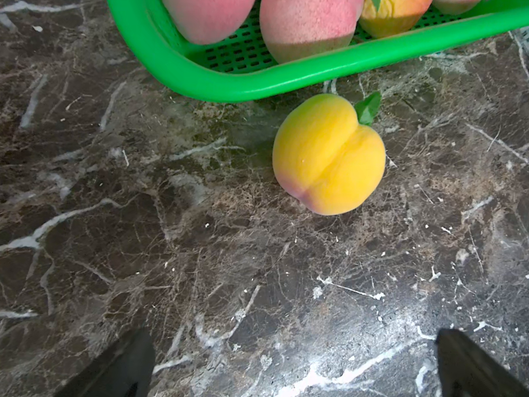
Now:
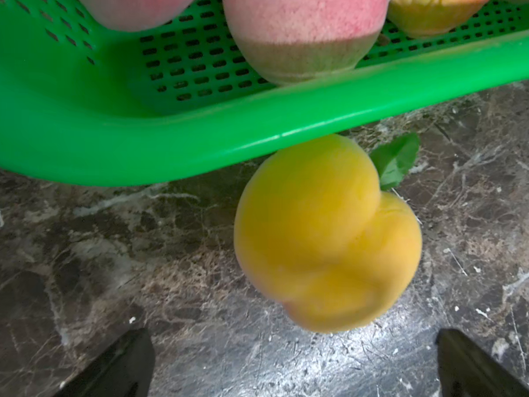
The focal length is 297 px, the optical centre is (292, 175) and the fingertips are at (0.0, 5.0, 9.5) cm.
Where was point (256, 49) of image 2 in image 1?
[281, 48]
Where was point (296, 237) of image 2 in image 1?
[309, 143]
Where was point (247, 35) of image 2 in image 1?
[276, 40]
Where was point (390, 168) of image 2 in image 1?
[365, 113]
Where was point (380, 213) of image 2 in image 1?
[357, 131]
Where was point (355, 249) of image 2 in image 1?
[344, 150]
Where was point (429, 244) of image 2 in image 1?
[403, 181]
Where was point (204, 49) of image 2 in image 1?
[244, 55]
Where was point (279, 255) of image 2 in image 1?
[300, 155]
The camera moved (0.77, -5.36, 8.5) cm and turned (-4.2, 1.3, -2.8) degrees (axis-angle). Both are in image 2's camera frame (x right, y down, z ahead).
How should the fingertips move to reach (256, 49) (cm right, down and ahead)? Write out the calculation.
Same point in image 1: (281, 48)
Lens distortion: small, but non-square pixels can throw off triangulation
Depth: about 12.2 cm
Right of the camera: about -1.5 cm
Down from the camera: about -4.8 cm
From the fingertips = (right, down, depth) - fingertips = (-1.5, -4.8, 12.2) - (0.0, 5.0, 9.5) = (-1.5, -9.8, 2.7) cm
Between the fingers? no
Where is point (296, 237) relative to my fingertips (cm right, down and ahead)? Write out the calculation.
Same point in image 1: (309, 143)
Lens distortion: small
Without the rotation = (309, 143) rotated by (4.2, -1.3, 2.8) degrees = (304, 122)
Shift in y = 122 - 237 = -115 px
Pixels from centre = 122 - 175 = -53 px
Depth = (focal length * move down - pixels from centre * move ahead) / shift = (297 * (-5.36) - (-53) * 8.5) / (-115) = (-1591.92 - (-450.5)) / (-115) = -1141.42 / (-115) = 9.9 cm
Right of the camera: about 0.1 cm
Down from the camera: about 1.9 cm
From the fingertips = (right, down, depth) - fingertips = (0.1, 1.9, 9.9) - (0.0, 5.0, 9.5) = (0.1, -3.1, 0.4) cm
Between the fingers? no
